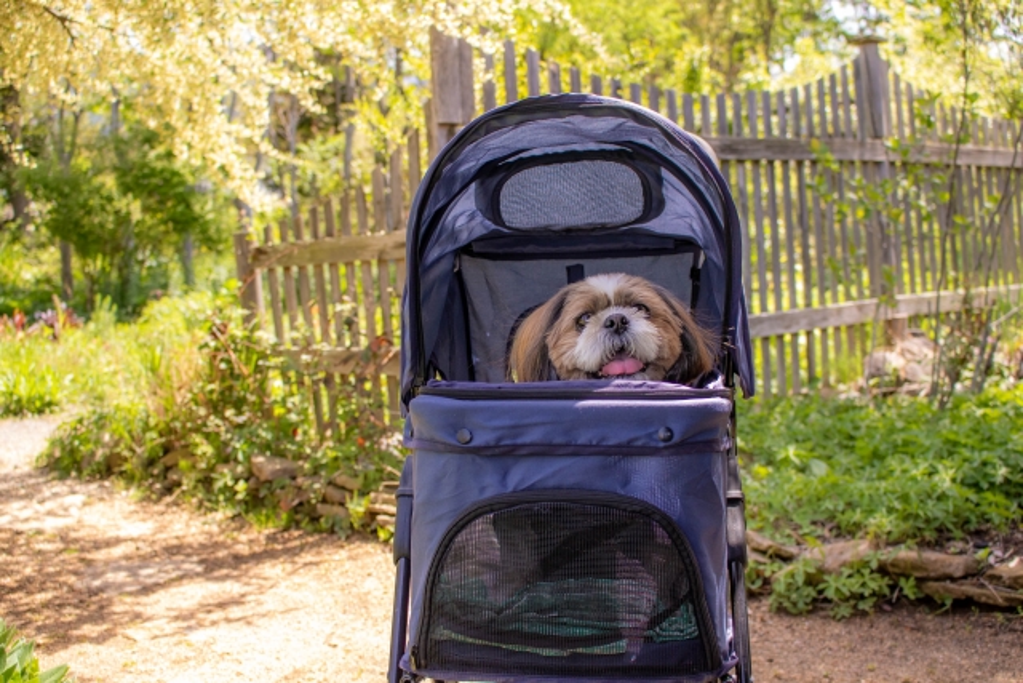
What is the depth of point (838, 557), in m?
3.650
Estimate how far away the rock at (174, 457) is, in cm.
623.0
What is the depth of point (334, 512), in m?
5.184
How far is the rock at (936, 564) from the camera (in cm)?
347.7
